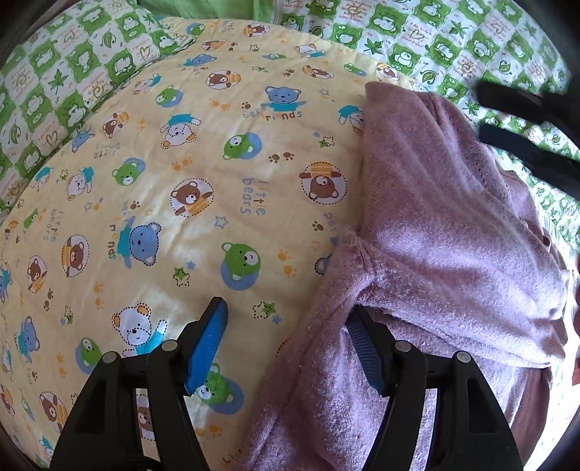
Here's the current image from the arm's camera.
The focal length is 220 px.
(1) Who's farther from the camera here, the yellow bear-print quilt @ (181, 181) or the lilac knit garment @ (435, 254)? Use a full sentence.
Solution: From the camera's viewpoint, the farther of the yellow bear-print quilt @ (181, 181) and the lilac knit garment @ (435, 254) is the yellow bear-print quilt.
(2) Tell me if the spot at pixel (177, 95) is farther away than the spot at pixel (202, 354). Write 1 for yes and 0 for no.
Solution: 1
(3) distance camera the spot at pixel (219, 141)
Tell me briefly.
Solution: The depth of the spot at pixel (219, 141) is 147 mm.
(4) How far away from the viewer does the spot at pixel (354, 379) sit? Use a full sentence.
Solution: The spot at pixel (354, 379) is at a depth of 98 mm.
